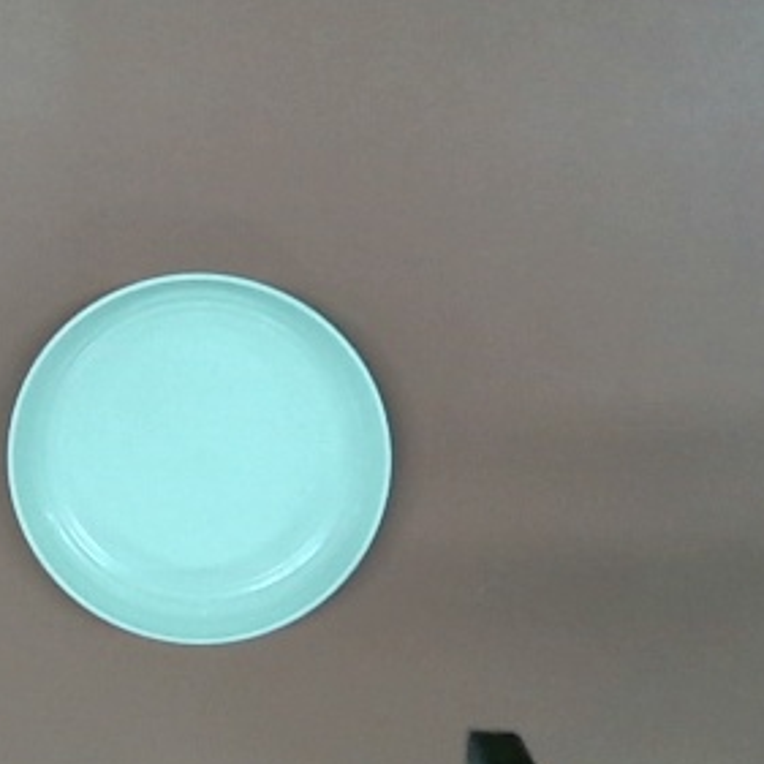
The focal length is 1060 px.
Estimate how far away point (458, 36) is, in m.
0.530
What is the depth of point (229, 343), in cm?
55.4
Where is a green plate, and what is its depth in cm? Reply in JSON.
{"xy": [199, 455], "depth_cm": 56.8}
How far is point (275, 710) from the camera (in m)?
0.598
